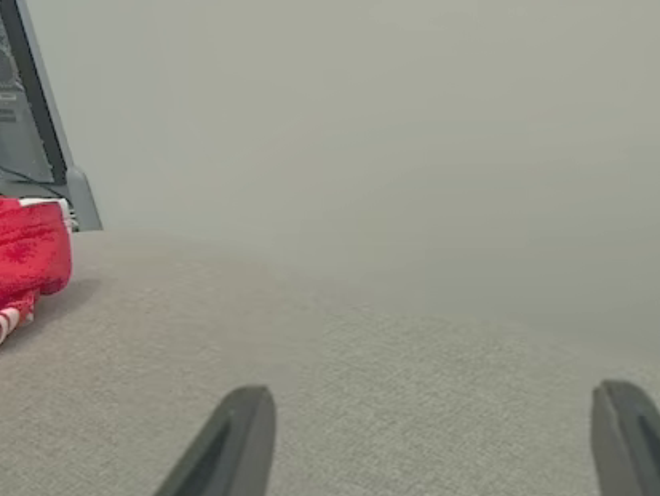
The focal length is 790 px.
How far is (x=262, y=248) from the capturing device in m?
0.98

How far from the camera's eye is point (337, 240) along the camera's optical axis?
0.89 m

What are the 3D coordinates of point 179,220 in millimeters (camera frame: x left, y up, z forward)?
(196, 34, 1087)

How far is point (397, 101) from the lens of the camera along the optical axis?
75.1 cm

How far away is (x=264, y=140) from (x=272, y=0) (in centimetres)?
15.5

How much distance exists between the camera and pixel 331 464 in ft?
1.00

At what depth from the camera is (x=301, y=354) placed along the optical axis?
1.304 ft

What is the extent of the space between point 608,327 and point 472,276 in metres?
0.15

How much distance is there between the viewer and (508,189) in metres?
0.70

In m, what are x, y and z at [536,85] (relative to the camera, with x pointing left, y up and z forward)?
(-0.167, 0.131, 0.645)

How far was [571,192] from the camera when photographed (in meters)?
0.66

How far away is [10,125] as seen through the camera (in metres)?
1.96

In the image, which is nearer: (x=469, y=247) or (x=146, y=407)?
(x=146, y=407)

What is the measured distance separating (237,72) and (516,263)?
377 millimetres

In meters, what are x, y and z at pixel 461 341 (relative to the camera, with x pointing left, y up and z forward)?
(-0.067, -0.048, 0.403)

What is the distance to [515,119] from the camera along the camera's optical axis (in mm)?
669

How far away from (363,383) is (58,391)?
0.15 meters

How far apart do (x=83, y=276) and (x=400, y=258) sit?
0.38 meters

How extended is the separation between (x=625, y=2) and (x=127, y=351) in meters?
0.42
